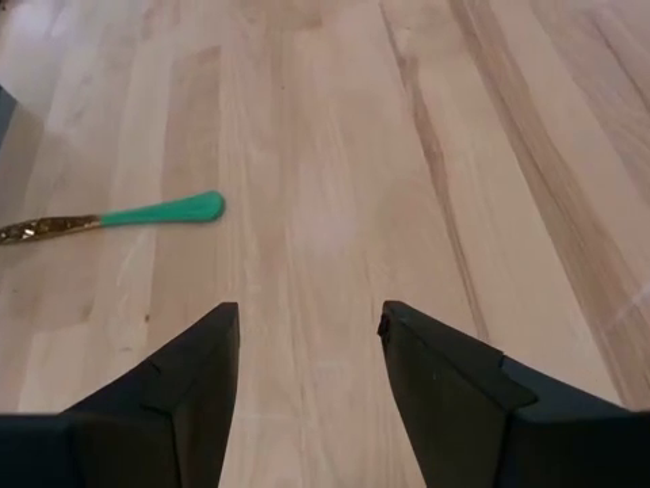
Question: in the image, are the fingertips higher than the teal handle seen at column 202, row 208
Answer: No

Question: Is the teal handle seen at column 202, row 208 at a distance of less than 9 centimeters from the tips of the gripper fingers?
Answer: No

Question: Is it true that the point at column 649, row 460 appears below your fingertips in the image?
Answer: Yes

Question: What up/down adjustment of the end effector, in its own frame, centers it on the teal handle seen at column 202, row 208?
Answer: Down by 2.1 centimeters

